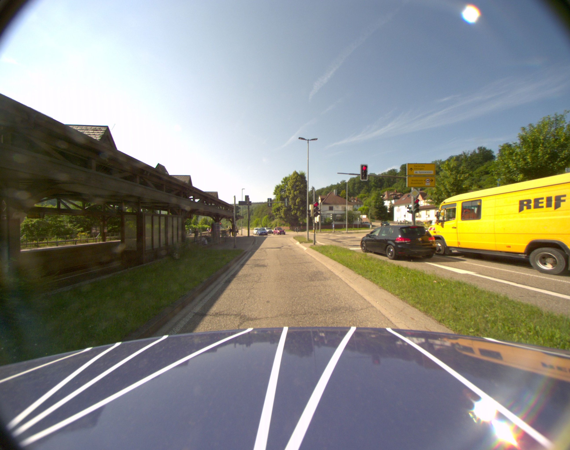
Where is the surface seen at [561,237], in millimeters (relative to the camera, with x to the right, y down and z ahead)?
(7196, 261, 5229)

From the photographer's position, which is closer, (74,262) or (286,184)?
(74,262)

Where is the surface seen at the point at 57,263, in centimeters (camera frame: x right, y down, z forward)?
(-1265, 198, 1106)

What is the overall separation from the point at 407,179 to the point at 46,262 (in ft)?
80.4

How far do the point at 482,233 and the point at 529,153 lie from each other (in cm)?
1241

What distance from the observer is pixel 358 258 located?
8484 millimetres

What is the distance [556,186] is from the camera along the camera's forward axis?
17.8ft

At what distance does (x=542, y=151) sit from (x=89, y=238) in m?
42.8

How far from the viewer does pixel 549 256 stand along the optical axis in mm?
5449

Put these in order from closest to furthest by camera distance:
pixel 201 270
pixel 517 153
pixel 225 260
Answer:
1. pixel 201 270
2. pixel 225 260
3. pixel 517 153

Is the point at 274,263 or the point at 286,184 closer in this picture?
the point at 274,263

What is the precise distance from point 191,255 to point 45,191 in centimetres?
615

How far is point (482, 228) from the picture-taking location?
7.23 m

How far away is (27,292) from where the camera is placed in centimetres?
333

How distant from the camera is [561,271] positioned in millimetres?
5267

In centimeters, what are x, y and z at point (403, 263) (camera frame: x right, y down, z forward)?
(480, 148, 818)

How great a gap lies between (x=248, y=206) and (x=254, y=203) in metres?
1.12

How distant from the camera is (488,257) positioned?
707cm

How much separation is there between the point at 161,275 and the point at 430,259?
395 inches

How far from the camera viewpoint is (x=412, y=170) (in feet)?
52.9

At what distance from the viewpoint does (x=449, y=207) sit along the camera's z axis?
28.7ft

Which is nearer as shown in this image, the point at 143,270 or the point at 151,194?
the point at 143,270

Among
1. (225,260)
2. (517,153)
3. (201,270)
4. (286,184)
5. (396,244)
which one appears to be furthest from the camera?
(286,184)
